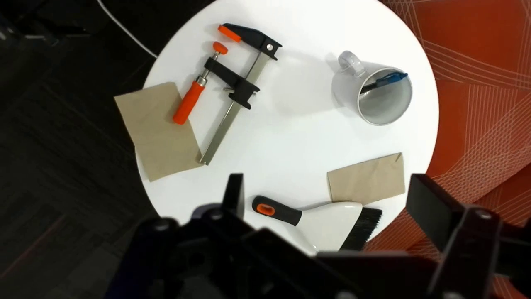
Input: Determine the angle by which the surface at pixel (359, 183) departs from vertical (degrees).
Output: 88
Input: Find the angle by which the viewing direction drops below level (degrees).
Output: 67
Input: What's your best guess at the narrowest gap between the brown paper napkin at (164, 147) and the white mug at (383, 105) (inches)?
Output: 10.2
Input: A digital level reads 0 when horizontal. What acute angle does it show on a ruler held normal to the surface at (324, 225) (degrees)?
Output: 88
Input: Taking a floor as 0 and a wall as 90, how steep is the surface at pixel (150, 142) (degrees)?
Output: 1
